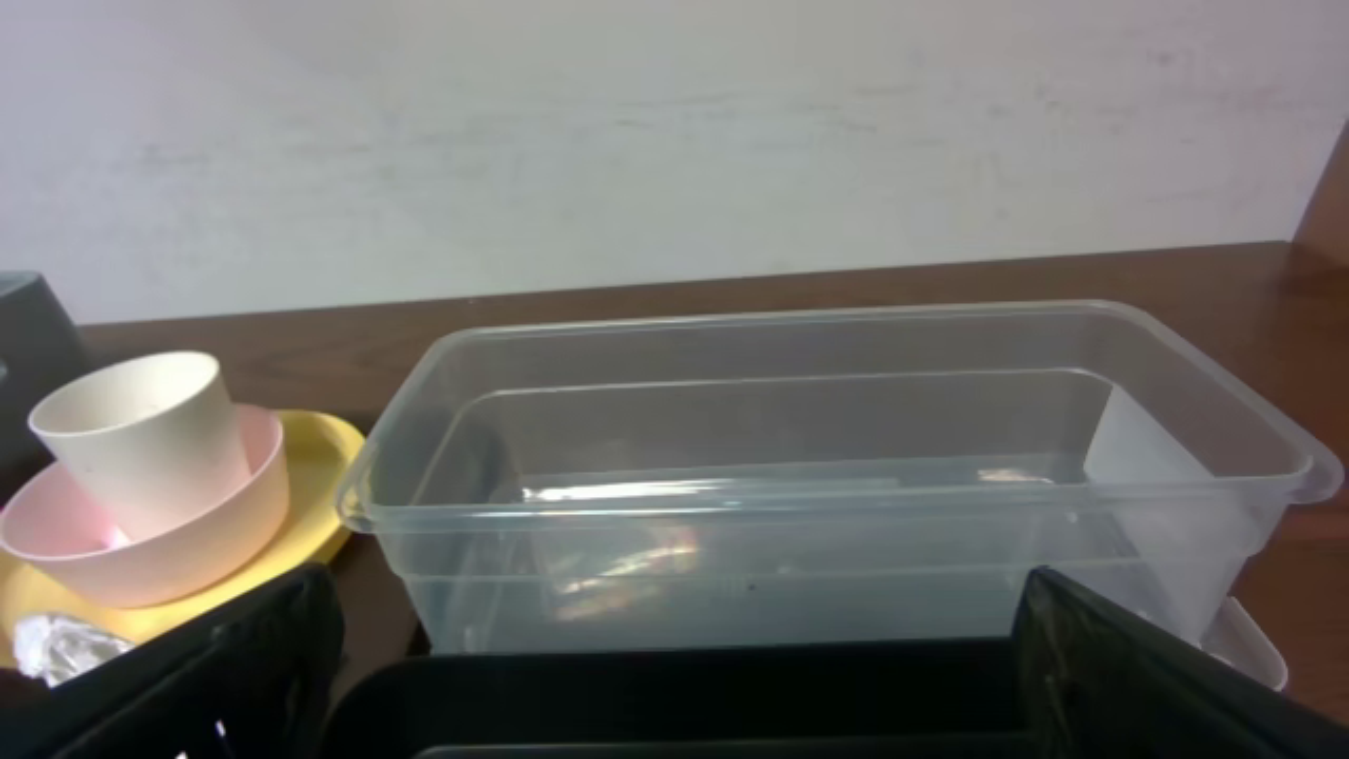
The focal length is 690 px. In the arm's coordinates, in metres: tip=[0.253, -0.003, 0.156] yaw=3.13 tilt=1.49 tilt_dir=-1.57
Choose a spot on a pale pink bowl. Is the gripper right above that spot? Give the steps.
Pale pink bowl: pixel (57, 530)
Spot straight below the gripper: below the picture
Error right in the picture: about -0.294 m
Error up in the picture: about 0.168 m
Picture right, in the arm's axes = (cos(yaw), sin(yaw)) = (cos(3.13), sin(3.13)) = (-1.000, 0.012)
Picture up, in the arm's axes = (-sin(yaw), cos(yaw)) = (-0.012, -1.000)
Move = error right * picture right + error up * picture up = -0.294 * (-1.000, 0.012) + 0.168 * (-0.012, -1.000) = (0.292, -0.172) m
New position = tip + move = (0.253, -0.003) + (0.292, -0.172) = (0.545, -0.175) m
Length of the move = sqrt(0.292^2 + (-0.172)^2) = 0.339 m
Lined up (within 0.02 m)? 0.339 >= 0.02, so no
